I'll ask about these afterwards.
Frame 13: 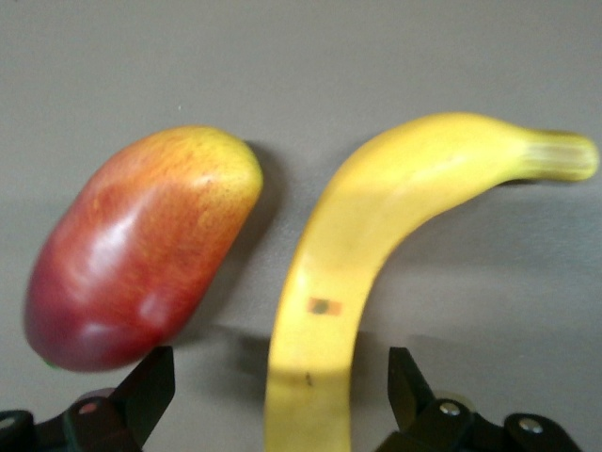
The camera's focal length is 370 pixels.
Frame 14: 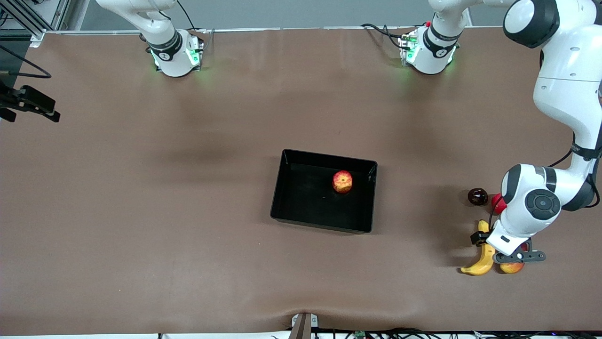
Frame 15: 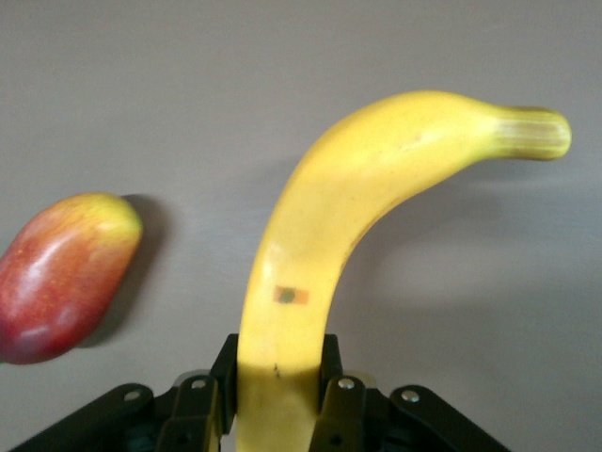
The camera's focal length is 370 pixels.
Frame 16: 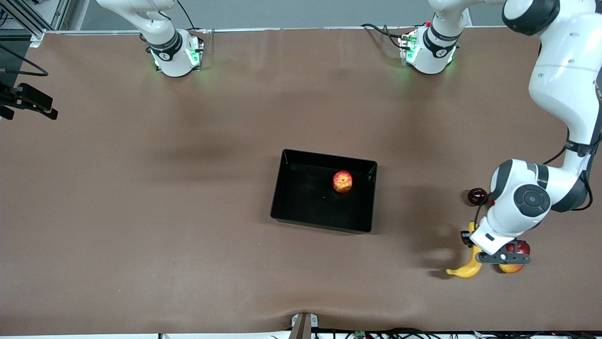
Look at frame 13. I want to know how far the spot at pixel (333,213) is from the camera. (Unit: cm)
13.0 centimeters.

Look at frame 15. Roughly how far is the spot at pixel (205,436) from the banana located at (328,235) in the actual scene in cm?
6.7 centimeters.

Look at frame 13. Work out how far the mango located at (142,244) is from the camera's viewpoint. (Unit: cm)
12.8 centimeters.

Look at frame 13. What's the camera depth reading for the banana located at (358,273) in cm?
13.0 centimeters.

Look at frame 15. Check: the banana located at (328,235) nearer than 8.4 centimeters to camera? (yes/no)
No.

